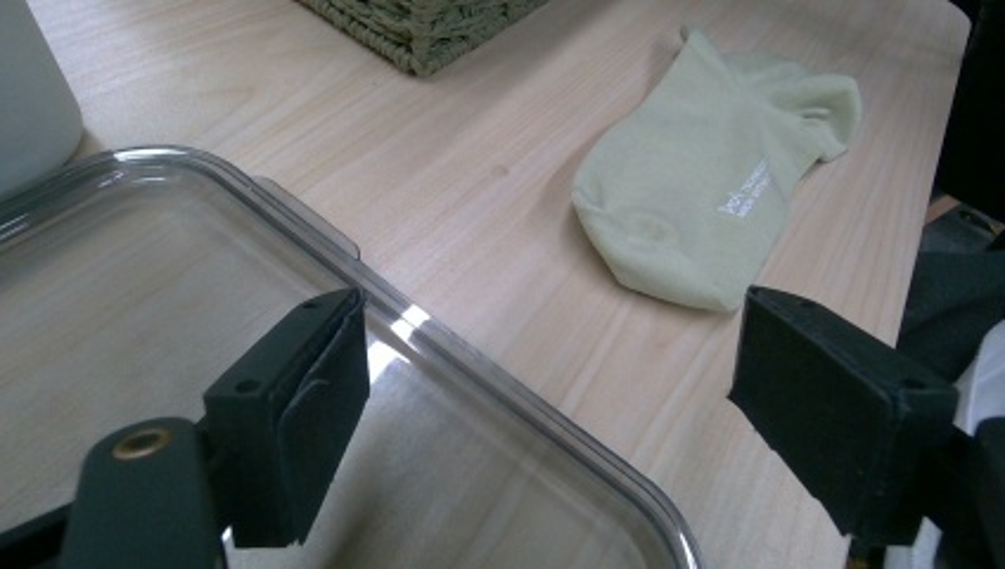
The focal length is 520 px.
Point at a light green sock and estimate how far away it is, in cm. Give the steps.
Position in the image: (712, 188)
Edge pixels: (634, 111), (786, 215)
Apparent size = √((786 - 634)² + (215 - 111)²) = 184 px
Real size ≈ 7.6 cm
Distance from the camera = focal length × real size / apparent size = 520 × 7.6 / 184 = 21.5 cm
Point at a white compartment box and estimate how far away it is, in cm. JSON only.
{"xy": [24, 96], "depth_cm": 12.9}
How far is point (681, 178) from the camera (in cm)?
20.5
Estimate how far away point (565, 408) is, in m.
0.145
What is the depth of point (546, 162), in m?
0.195
